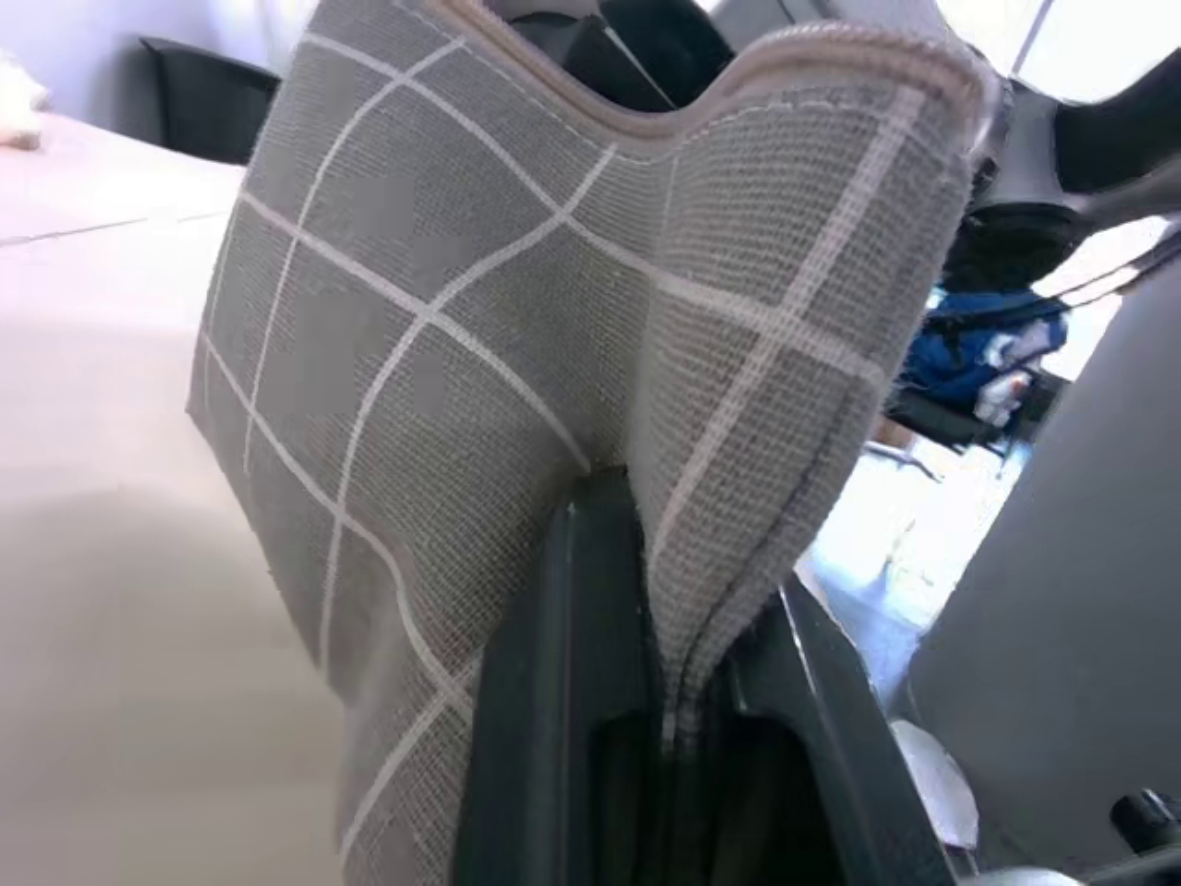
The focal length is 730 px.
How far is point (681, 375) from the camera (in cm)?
6.5
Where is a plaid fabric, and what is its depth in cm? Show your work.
Location: (482, 296)
Opposite edges: (341, 853), (626, 136)
Span in the image = √((626 − 341)² + (853 − 136)²) = 772 px
Physical span ≈ 10.1 cm
Depth = focal length × physical span ÷ span in the image = 730 × 10.1 ÷ 772 = 9.6 cm
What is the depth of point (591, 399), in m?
0.094
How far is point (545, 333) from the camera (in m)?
0.098
